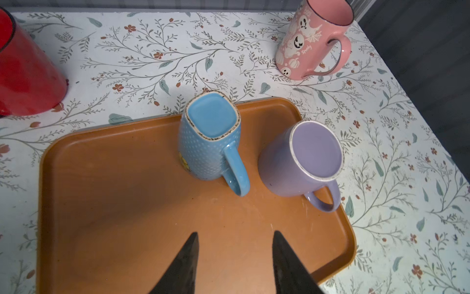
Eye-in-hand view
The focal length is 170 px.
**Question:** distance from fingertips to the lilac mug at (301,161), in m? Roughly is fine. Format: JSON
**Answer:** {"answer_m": 0.12}

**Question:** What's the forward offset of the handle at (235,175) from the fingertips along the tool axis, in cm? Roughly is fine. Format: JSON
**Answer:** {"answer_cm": 9}

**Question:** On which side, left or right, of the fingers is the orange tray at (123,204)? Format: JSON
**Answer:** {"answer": "left"}

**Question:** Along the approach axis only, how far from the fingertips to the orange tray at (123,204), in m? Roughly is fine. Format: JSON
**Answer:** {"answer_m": 0.10}

